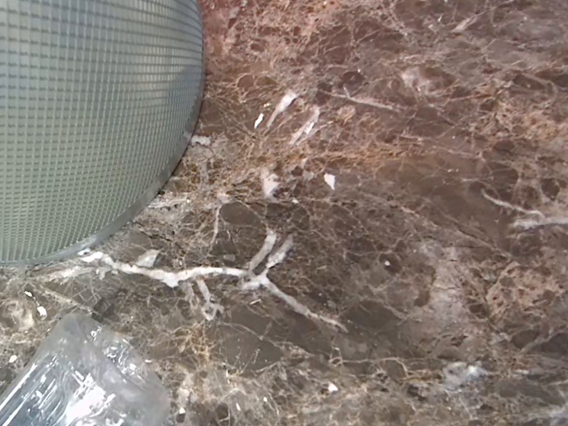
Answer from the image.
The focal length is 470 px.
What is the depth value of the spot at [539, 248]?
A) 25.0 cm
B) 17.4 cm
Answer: A)
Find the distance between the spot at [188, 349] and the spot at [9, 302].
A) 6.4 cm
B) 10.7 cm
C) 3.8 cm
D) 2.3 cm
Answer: B)
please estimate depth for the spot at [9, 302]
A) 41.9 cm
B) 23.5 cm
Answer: B)
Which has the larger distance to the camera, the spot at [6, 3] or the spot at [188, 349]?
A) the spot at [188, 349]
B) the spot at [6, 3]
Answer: A)
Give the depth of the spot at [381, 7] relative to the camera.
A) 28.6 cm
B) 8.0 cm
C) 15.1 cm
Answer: A)
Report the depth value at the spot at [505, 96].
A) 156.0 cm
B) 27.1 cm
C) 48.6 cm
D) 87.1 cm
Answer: B)
